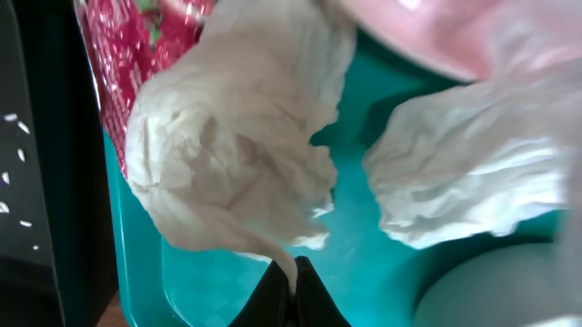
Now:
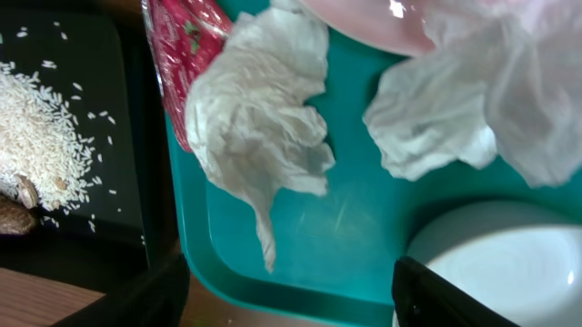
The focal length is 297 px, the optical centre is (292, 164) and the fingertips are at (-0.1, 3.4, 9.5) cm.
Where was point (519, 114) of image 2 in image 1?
out of view
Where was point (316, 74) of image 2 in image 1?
[331, 92]
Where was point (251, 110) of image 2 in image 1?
[242, 138]
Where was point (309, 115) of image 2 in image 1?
[318, 157]
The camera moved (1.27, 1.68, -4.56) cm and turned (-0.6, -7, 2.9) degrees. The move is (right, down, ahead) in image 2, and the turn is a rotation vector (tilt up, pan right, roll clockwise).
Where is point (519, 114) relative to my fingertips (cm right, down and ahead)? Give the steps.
Match in image 1: out of view, so can't triangulate
Depth by eye ~ 11.1 cm
Right of the camera = (x - centre x) * depth / focal length = (519 - 292) * 11.1 / 297 = 8.5 cm
Down from the camera = (y - centre y) * depth / focal length = (114 - 164) * 11.1 / 297 = -1.9 cm
Offset = (right, down, depth) - fingertips = (8.5, -1.9, 11.1) - (-0.1, 3.4, 9.5) = (8.6, -5.3, 1.6) cm
Would the fingertips close on that exact spot? no
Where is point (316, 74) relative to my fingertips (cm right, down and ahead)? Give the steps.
Match in image 1: (331, 92)
Lens distortion: small
Corrected for the turn = (331, 92) rotated by (0.6, 7, -2.9) degrees = (365, 84)
Parallax in x = 365 - 316 = 49 px
Pixels from centre = 365 - 292 = 73 px
Depth = (focal length * move right - pixels from centre * move ahead) / parallax = (297 * 1.27 - 73 * (-4.56)) / 49 = (377.19 - (-332.88)) / 49 = 710.07 / 49 = 14.5 cm
Right of the camera = (x - centre x) * depth / focal length = (316 - 292) * 14.5 / 297 = 1.2 cm
Down from the camera = (y - centre y) * depth / focal length = (74 - 164) * 14.5 / 297 = -4.4 cm
Offset = (right, down, depth) - fingertips = (1.2, -4.4, 14.5) - (-0.1, 3.4, 9.5) = (1.3, -7.8, 5.0) cm
Would the fingertips close on that exact spot? no
